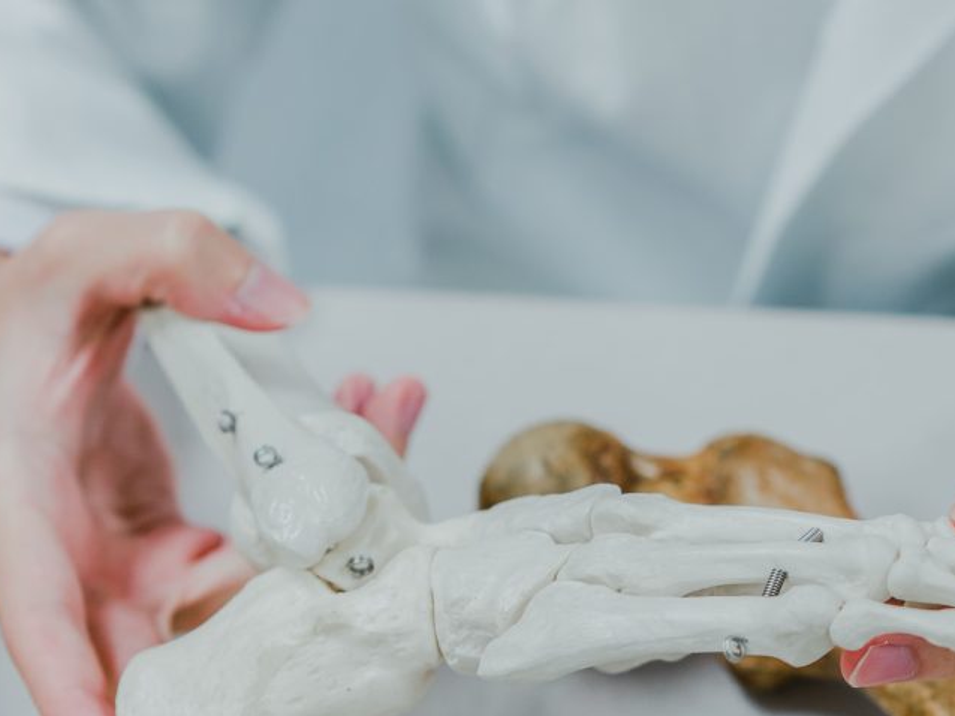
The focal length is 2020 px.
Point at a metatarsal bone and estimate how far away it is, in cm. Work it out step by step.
Position in the image: (654, 629)
Endpoints: (490, 644), (834, 614)
Size in the image = sqrt((834 - 490)**2 + (644 - 614)**2) = 345 px
Real size ~ 7.1 cm
Distance = focal length * real size / size in the image = 2020 * 7.1 / 345 = 41.6 cm
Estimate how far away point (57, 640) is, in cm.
47.4
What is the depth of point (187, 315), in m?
0.509
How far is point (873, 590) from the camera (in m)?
0.410
